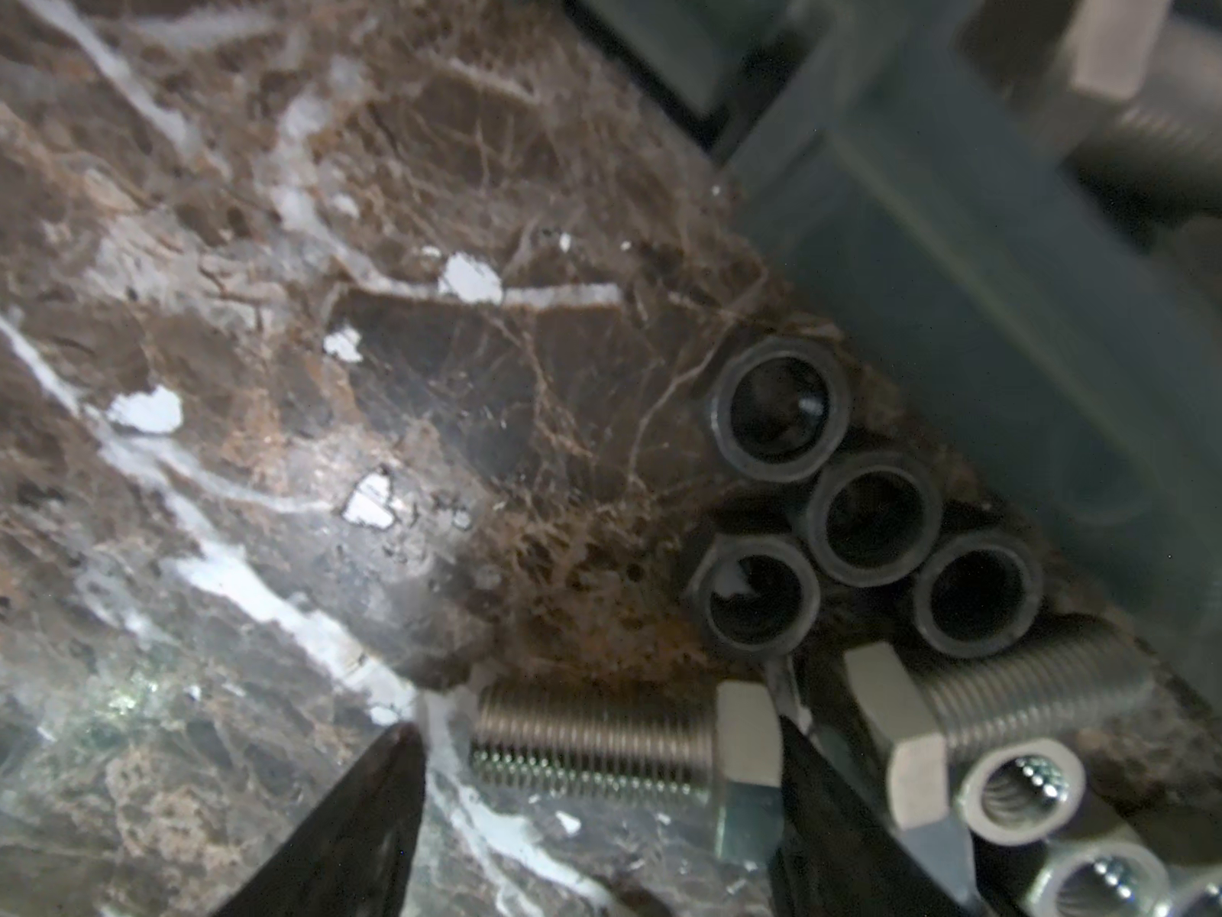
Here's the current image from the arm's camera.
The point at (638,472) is 0.000 m above the table.
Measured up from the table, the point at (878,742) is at 0.021 m.
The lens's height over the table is 0.086 m.
